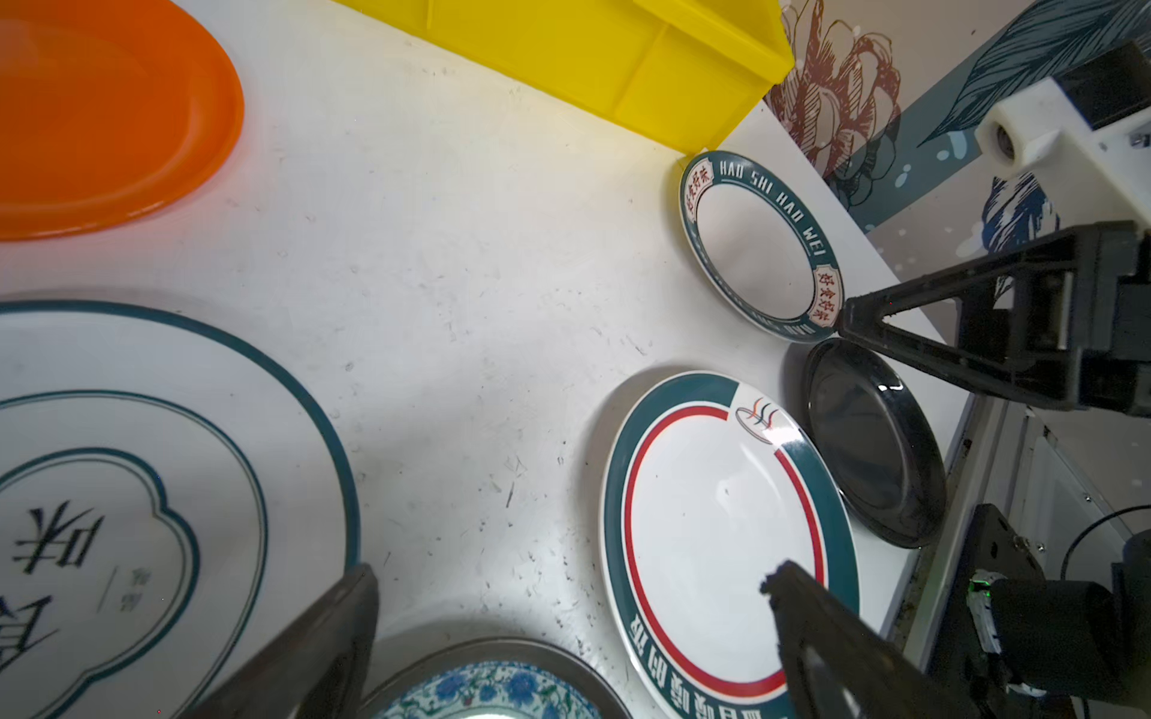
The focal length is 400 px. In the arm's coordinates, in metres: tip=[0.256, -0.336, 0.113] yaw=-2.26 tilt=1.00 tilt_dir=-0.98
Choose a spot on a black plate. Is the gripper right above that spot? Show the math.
Black plate: pixel (865, 420)
Going straight down, the gripper lands at: (475, 575)
Gap right in the picture ≈ 0.309 m
Gap up in the picture ≈ 0.105 m
Picture right, in the arm's axes = (cos(yaw), sin(yaw)) = (cos(-2.26), sin(-2.26)) = (-0.636, -0.772)
Picture up, in the arm's axes = (-sin(yaw), cos(yaw)) = (0.772, -0.636)
Move = gap right × picture right + gap up × picture up = 0.309 × (-0.636, -0.772) + 0.105 × (0.772, -0.636) = (-0.115, -0.305) m
Goal = tip + move = (0.256, -0.336) + (-0.115, -0.305) = (0.141, -0.641) m
Length of the move = √((-0.115)² + (-0.305)²) = 0.326 m
Lined up (within 0.02 m)? 0.326 ≥ 0.02, so no
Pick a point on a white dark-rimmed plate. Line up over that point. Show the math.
White dark-rimmed plate: pixel (721, 498)
Going straight down, the gripper lands at: (475, 575)
Gap right in the picture ≈ 0.147 m
Gap up in the picture ≈ 0.039 m
Picture right, in the arm's axes = (cos(yaw), sin(yaw)) = (cos(-2.26), sin(-2.26)) = (-0.636, -0.772)
Picture up, in the arm's axes = (-sin(yaw), cos(yaw)) = (0.772, -0.636)
Move = gap right × picture right + gap up × picture up = 0.147 × (-0.636, -0.772) + 0.039 × (0.772, -0.636) = (-0.063, -0.138) m
Goal = tip + move = (0.256, -0.336) + (-0.063, -0.138) = (0.193, -0.474) m
Length of the move = √((-0.063)² + (-0.138)²) = 0.152 m
Lined up to begin with (within 0.02 m)? 0.152 ≥ 0.02, so no
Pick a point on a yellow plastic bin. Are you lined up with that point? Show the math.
Yellow plastic bin: pixel (669, 66)
Going straight down, the gripper lands at: (475, 575)
Gap right in the picture ≈ 0.100 m
Gap up in the picture ≈ 0.329 m
Picture right, in the arm's axes = (cos(yaw), sin(yaw)) = (cos(-2.26), sin(-2.26)) = (-0.636, -0.772)
Picture up, in the arm's axes = (-sin(yaw), cos(yaw)) = (0.772, -0.636)
Move = gap right × picture right + gap up × picture up = 0.100 × (-0.636, -0.772) + 0.329 × (0.772, -0.636) = (0.190, -0.286) m
Goal = tip + move = (0.256, -0.336) + (0.190, -0.286) = (0.446, -0.622) m
Length of the move = √(0.190² + (-0.286)²) = 0.343 m
Lined up (within 0.02 m)? 0.343 ≥ 0.02, so no
